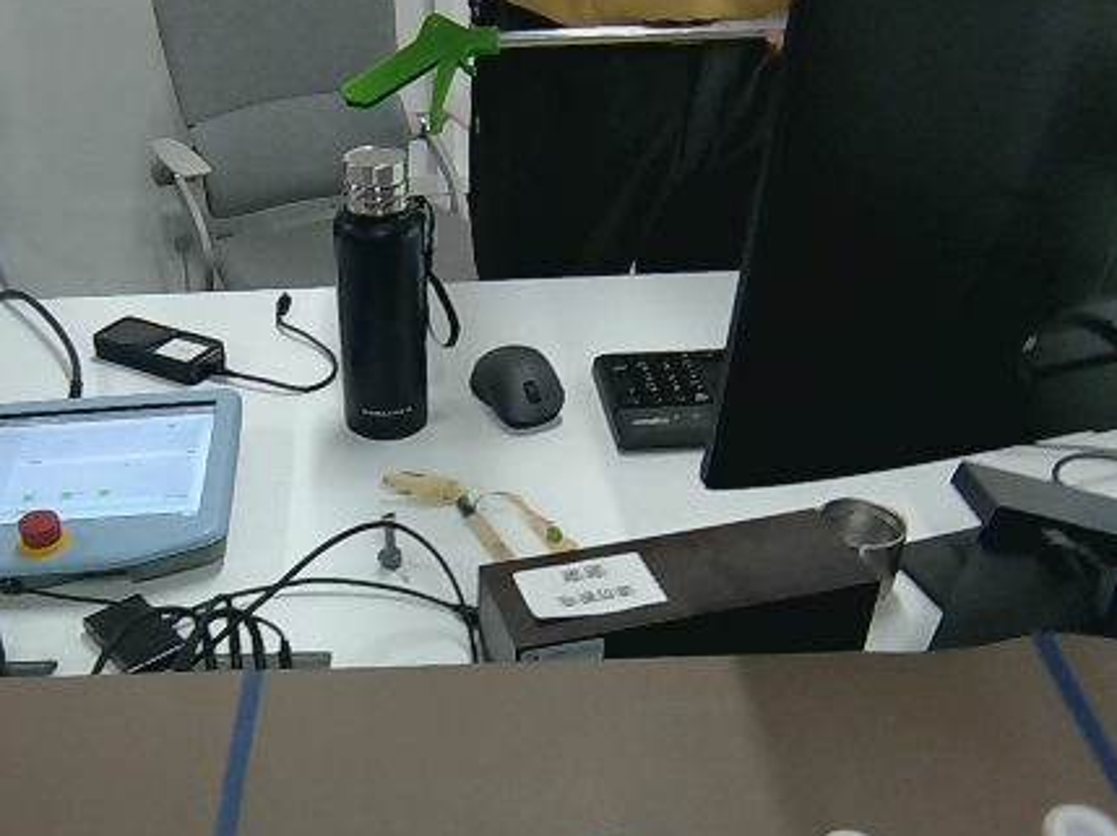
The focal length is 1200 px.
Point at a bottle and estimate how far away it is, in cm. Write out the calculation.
Location: (384, 295)
Opposite edges: (387, 150), (404, 436)
Size in pixels = sqrt((404 - 387)**2 + (436 - 150)**2) = 287 px
Real size ~ 22.8 cm
Distance from the camera = focal length * real size / size in pixels = 1200 * 22.8 / 287 = 95.3 cm
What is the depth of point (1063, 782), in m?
0.536
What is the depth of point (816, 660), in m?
0.607
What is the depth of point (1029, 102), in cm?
56.6
